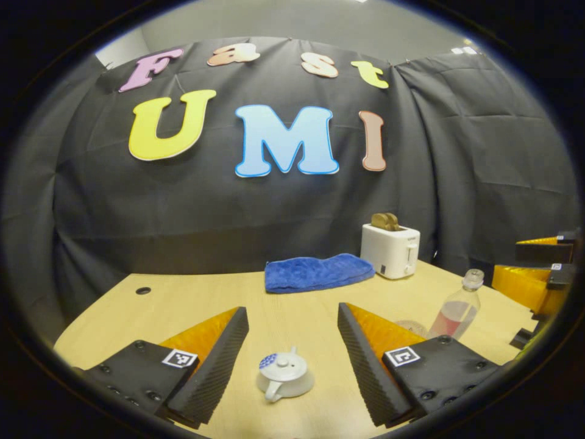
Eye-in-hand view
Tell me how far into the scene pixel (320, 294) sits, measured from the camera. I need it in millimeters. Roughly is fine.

536mm

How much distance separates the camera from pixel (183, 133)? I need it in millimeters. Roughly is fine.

536mm

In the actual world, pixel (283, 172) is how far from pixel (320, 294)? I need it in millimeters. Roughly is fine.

474mm

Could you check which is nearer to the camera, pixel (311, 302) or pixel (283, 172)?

pixel (311, 302)

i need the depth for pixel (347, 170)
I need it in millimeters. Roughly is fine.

734mm

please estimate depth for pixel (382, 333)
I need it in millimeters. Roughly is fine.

90mm

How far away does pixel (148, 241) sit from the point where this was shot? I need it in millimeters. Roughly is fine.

574mm

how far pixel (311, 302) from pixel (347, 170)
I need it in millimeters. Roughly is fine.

566mm

